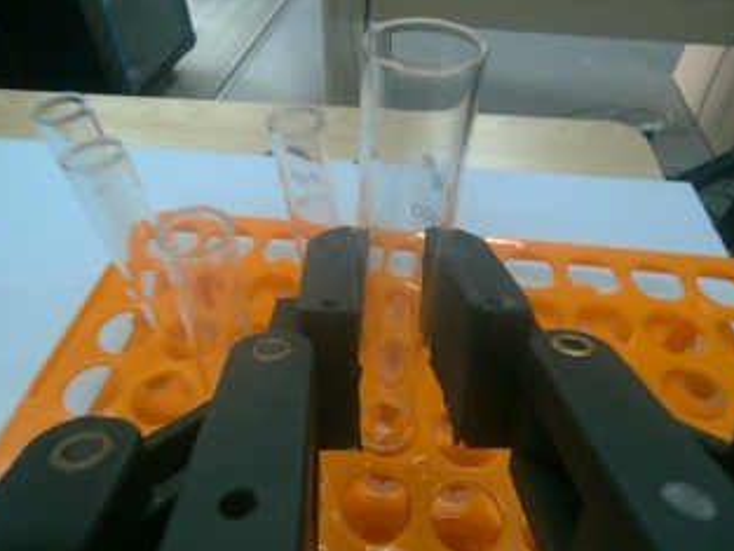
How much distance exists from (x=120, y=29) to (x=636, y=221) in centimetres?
156.4

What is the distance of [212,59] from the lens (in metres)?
1.94

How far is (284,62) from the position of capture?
193.6cm

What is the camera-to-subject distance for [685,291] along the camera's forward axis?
17.7 centimetres

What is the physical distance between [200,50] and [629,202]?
2.08 m

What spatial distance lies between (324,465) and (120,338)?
8.7 cm

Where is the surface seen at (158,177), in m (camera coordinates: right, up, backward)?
(-0.126, 0.059, -0.303)

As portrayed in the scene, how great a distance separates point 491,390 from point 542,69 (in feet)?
6.68

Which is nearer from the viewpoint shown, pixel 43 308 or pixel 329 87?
pixel 43 308

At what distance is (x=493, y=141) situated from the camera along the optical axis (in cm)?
36.0

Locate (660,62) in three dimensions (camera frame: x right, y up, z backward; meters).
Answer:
(1.089, 0.793, -1.909)

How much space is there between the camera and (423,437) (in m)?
0.14

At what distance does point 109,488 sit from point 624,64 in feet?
7.34

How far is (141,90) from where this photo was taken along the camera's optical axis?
156.7 cm

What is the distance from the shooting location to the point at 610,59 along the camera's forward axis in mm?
1928

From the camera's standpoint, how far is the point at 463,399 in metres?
0.09

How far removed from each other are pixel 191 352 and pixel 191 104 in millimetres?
304

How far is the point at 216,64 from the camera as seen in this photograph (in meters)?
1.92

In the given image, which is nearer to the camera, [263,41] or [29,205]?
[29,205]

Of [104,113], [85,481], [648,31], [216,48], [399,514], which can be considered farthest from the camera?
[216,48]

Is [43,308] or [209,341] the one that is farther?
[43,308]

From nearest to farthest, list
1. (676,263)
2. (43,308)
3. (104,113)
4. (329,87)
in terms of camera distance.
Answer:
(676,263) < (43,308) < (104,113) < (329,87)

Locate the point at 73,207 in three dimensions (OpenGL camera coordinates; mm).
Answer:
(-166, 39, -284)
